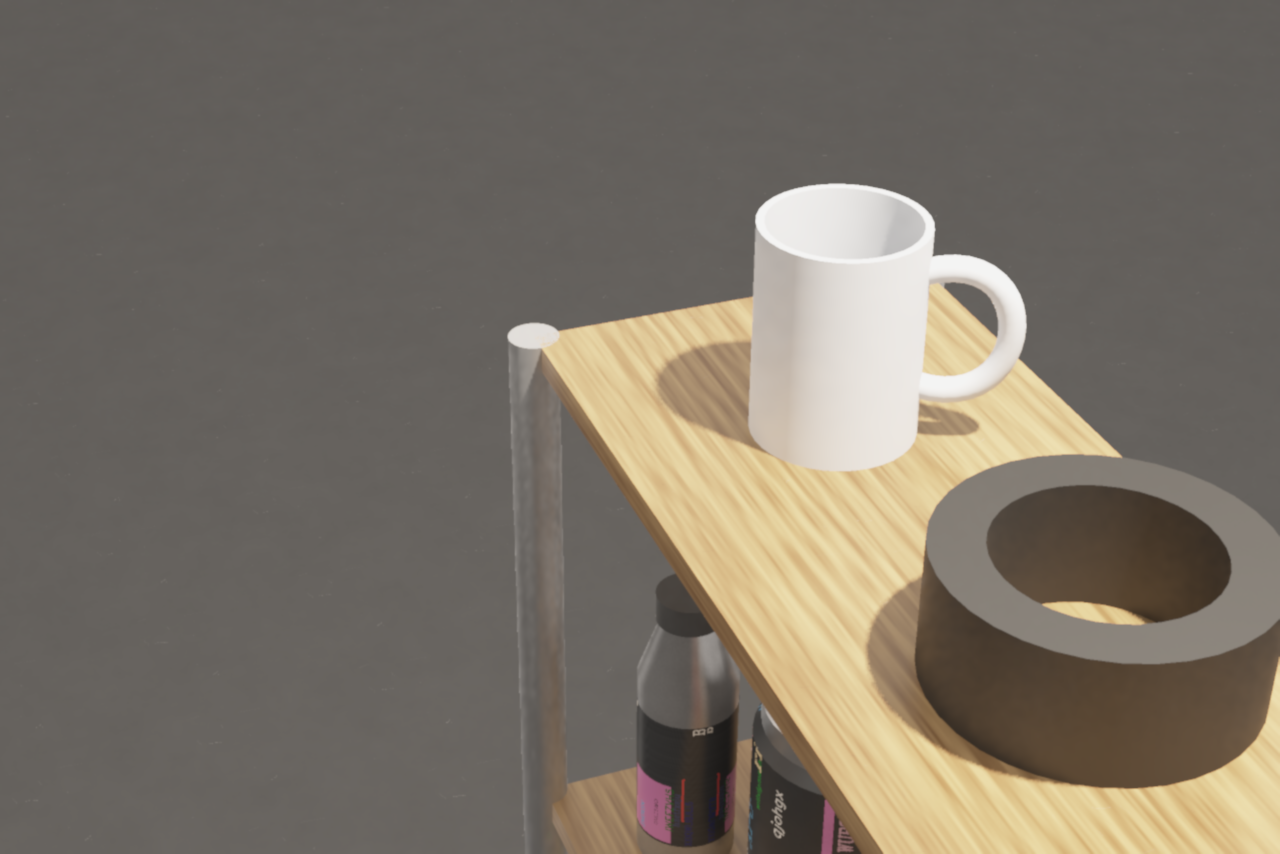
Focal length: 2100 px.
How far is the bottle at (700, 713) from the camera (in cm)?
91.5
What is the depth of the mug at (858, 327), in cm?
78.0
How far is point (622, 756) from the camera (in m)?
1.798
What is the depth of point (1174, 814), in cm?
62.8
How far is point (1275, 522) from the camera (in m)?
2.105
